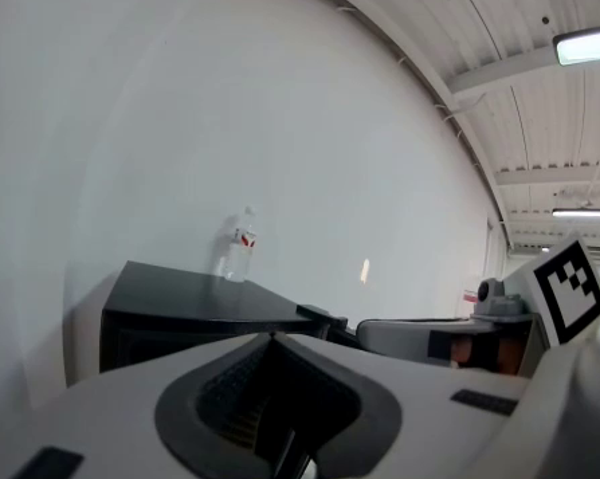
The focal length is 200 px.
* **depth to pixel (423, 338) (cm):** 13.1
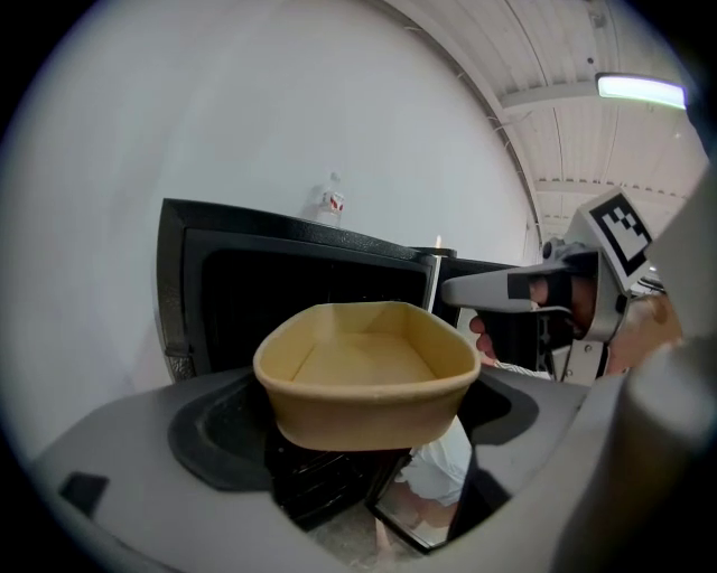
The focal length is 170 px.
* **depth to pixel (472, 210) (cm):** 102.0
